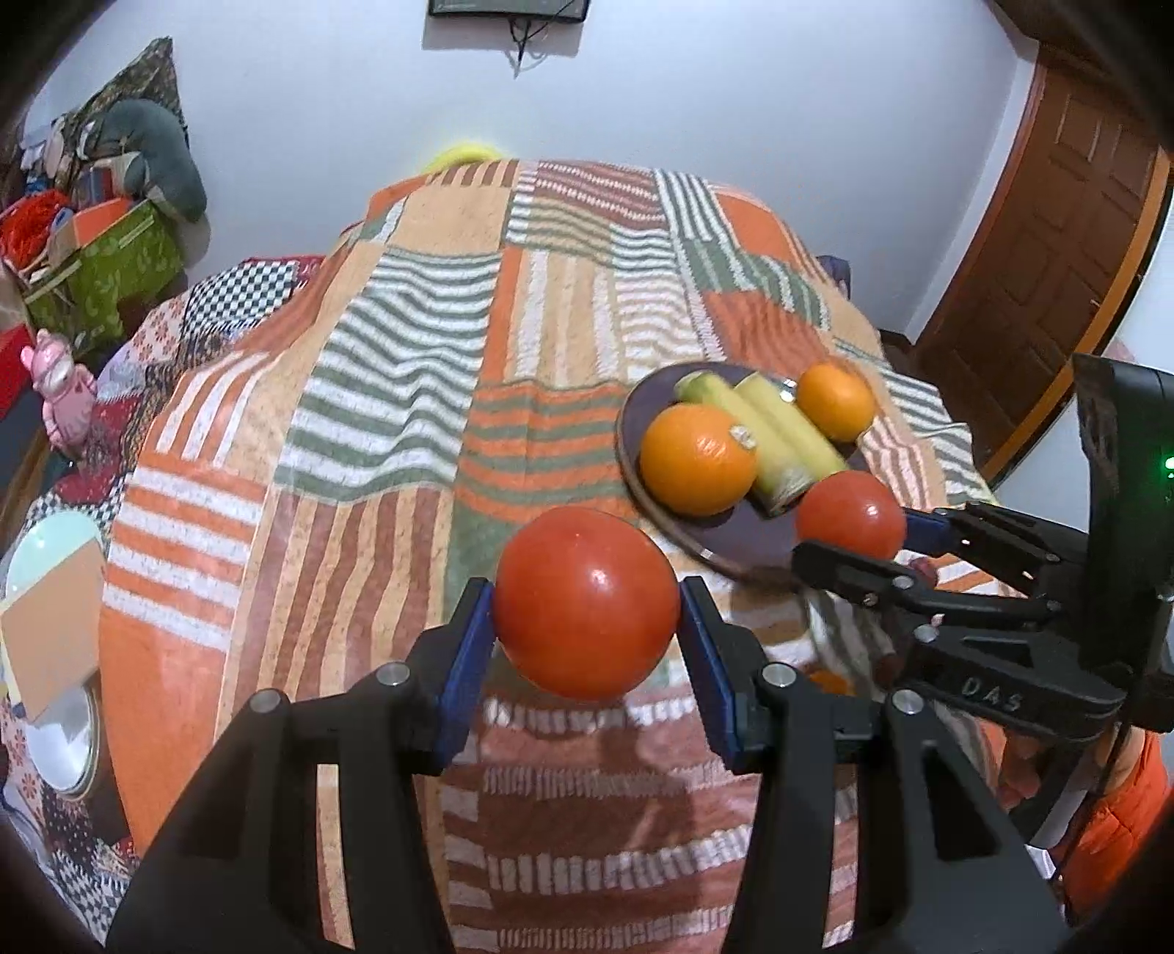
Compared with 0.06m, is the tomato near x=585, y=594 wider? No
The plate near x=748, y=544 stays put; to reach it, must the tomato near x=585, y=594 move farther from the camera or closer to it? Farther
